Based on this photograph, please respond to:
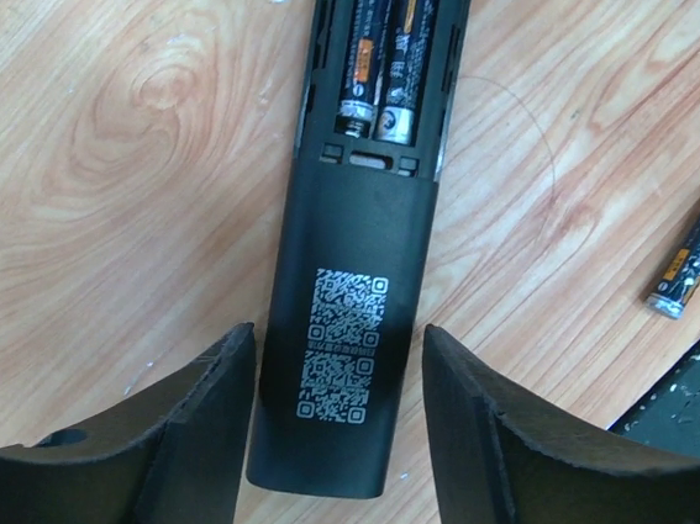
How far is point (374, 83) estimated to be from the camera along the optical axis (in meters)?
0.137

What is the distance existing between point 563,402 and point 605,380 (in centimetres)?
1.5

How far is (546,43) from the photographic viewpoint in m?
0.151

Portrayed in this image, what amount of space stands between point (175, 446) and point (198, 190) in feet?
0.290

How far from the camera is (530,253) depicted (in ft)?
0.519

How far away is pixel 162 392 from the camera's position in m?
0.094

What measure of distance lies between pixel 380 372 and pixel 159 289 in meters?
0.065

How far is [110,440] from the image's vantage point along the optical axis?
7.1 centimetres

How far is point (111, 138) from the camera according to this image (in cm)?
14.2

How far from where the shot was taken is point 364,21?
0.135 metres

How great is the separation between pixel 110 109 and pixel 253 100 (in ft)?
0.124

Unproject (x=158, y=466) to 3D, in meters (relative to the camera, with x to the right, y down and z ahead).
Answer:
(-0.024, 0.026, 0.066)

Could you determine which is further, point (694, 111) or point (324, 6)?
point (694, 111)

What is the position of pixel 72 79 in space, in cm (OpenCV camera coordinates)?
(-7.3, -4.8, 13.9)

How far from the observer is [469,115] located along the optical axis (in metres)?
0.151

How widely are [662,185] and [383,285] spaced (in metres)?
0.091

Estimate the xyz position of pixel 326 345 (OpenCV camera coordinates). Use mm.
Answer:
(-6, 22, 142)

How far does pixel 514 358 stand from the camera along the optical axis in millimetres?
162

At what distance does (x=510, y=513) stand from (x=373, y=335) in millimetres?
75
